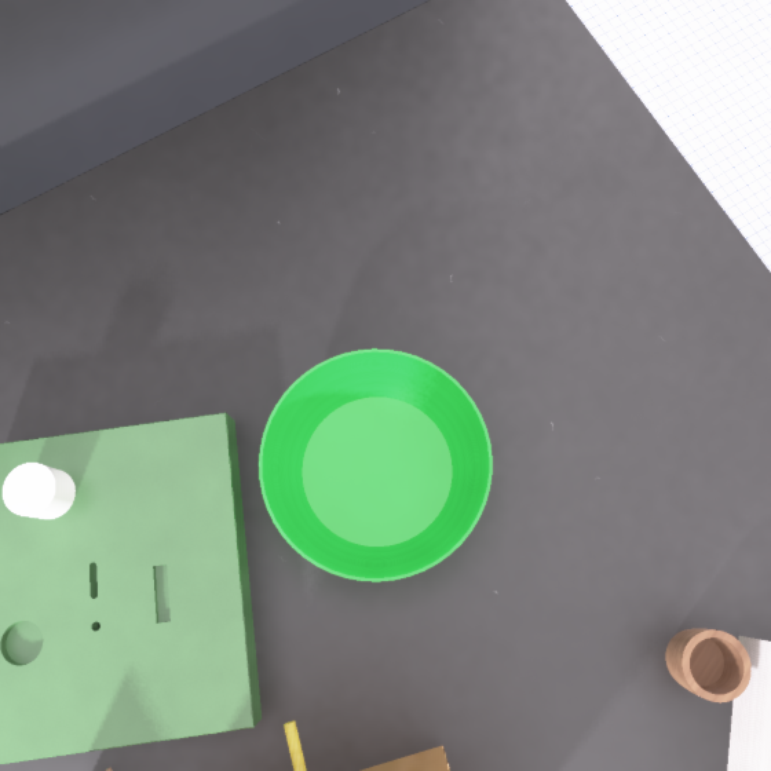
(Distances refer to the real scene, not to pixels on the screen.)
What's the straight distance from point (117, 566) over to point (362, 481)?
Roughly 0.15m

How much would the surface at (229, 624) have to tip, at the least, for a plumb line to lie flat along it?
Roughly 90°

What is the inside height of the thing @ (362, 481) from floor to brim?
Roughly 0.04m

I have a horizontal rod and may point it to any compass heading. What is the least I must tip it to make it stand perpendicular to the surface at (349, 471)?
Roughly 90°

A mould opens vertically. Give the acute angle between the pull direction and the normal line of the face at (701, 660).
Roughly 0°

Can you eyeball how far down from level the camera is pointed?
Roughly 76°

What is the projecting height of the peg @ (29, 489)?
Roughly 0.03m

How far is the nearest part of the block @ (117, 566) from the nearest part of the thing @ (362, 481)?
Roughly 0.02m

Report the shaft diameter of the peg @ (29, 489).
Roughly 0.03m

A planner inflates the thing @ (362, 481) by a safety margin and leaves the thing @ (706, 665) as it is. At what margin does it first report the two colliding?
Roughly 0.13m

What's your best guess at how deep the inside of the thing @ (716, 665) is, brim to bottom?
Roughly 0.02m

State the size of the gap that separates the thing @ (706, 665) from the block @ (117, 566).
Roughly 0.24m

